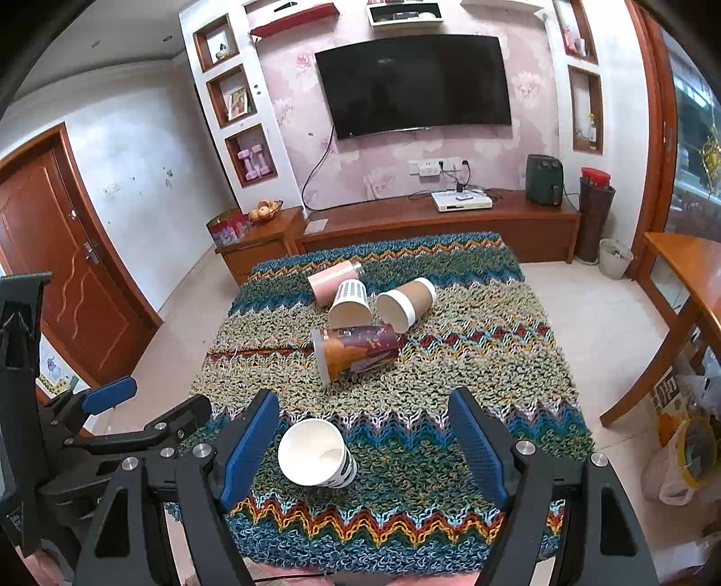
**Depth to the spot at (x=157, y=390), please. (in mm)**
I'd estimate 1410 mm.

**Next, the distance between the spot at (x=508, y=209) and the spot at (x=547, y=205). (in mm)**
It comes to 303 mm.

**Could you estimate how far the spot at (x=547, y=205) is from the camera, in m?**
I'd say 1.337 m.

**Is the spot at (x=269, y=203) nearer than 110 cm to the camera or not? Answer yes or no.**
no

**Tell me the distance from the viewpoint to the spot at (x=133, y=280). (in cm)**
168.6 cm or so.

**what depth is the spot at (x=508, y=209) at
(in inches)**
I'd estimate 53.3 in.

